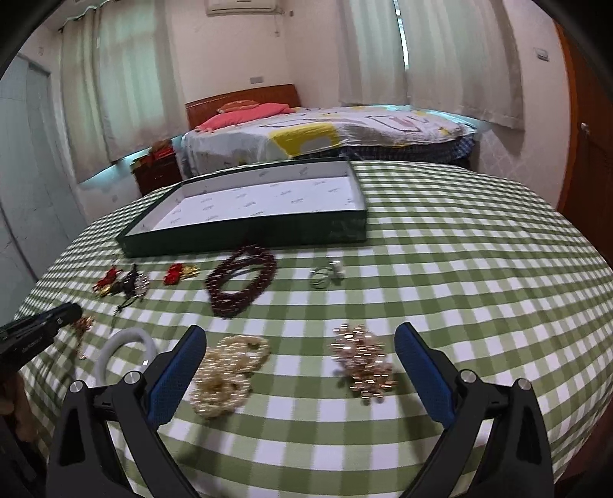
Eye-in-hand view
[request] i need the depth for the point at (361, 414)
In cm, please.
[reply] The range from the camera to the point at (361, 414) is 10.3 cm.
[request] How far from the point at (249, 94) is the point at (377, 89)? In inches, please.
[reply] The segment joining the point at (377, 89) and the point at (249, 94) has a length of 58.8 in.
